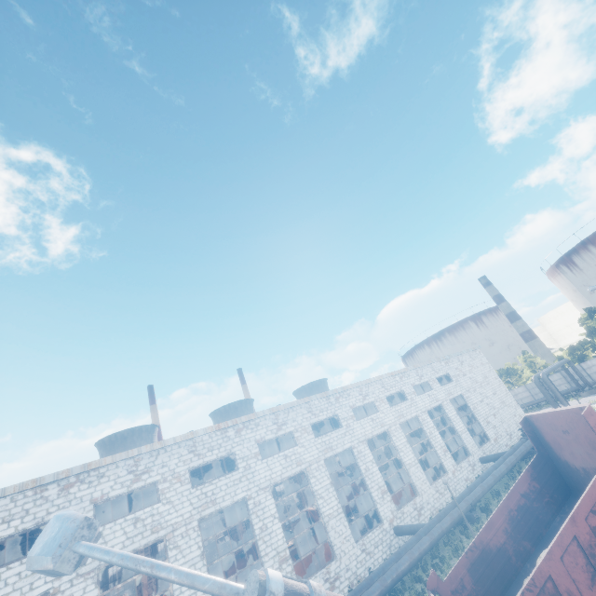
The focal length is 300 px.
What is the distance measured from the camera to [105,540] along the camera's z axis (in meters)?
14.0

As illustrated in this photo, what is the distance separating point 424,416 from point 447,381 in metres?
9.28

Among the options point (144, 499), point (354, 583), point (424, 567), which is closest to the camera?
point (424, 567)

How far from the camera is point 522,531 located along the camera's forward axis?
9.73 m

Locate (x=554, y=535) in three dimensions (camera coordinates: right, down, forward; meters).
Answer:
(8.05, 7.44, 9.35)

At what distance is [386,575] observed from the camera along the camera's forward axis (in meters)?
14.9

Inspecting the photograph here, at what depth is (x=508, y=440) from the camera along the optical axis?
33062 millimetres

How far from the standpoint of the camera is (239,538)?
3109 centimetres

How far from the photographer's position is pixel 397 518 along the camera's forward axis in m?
21.5

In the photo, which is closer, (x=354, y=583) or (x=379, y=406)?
(x=354, y=583)

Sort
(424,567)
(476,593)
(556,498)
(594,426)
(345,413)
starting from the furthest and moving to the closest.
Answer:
1. (345,413)
2. (424,567)
3. (556,498)
4. (476,593)
5. (594,426)

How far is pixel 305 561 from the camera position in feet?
65.0

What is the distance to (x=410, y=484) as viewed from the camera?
2489 cm

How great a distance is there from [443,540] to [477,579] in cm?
1121

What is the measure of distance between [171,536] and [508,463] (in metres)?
25.1

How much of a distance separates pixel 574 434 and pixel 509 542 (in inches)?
160

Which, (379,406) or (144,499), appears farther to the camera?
(144,499)

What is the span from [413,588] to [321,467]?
7784mm

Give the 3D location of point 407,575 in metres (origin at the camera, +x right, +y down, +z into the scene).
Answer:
(5.89, 14.92, 16.05)

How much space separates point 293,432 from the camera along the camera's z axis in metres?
21.5

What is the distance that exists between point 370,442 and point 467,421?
16.1 metres

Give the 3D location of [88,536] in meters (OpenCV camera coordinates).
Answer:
(-1.81, 2.07, 2.58)

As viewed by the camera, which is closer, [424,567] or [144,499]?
[424,567]
